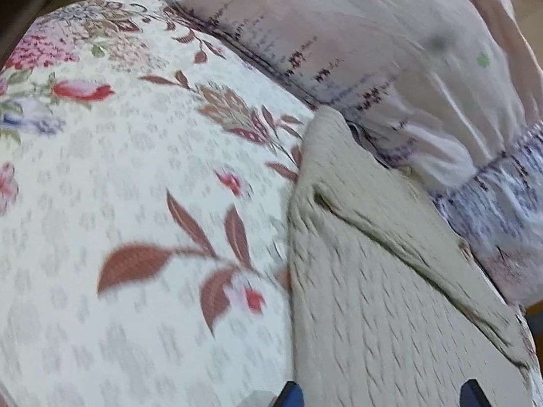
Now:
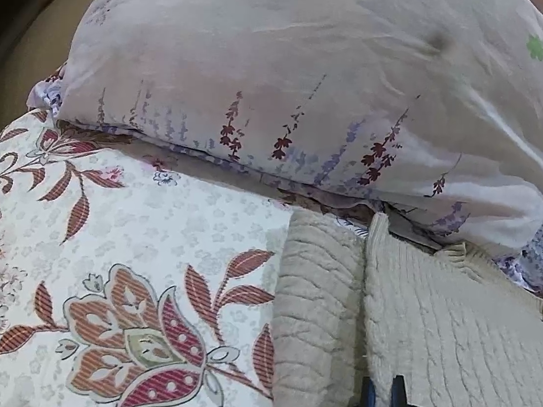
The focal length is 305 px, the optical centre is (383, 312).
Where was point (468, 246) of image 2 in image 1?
[411, 171]
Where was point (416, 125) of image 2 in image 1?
[399, 85]
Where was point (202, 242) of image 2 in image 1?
[269, 102]
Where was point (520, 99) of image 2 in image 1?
[465, 87]
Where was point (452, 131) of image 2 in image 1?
[418, 94]
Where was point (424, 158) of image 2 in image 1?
[398, 104]
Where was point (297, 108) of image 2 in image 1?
[342, 56]
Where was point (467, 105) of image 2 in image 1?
[431, 82]
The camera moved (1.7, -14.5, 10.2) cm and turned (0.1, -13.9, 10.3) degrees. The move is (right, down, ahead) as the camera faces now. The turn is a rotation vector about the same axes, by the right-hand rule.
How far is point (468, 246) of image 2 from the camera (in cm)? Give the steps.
Match in image 1: (411, 171)
Lens distortion: too large to triangulate
Depth by eye ≈ 27.3 cm
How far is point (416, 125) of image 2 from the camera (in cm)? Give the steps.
Match in image 1: (399, 85)
Lens distortion: too large to triangulate
Depth by eye ≈ 17.2 cm
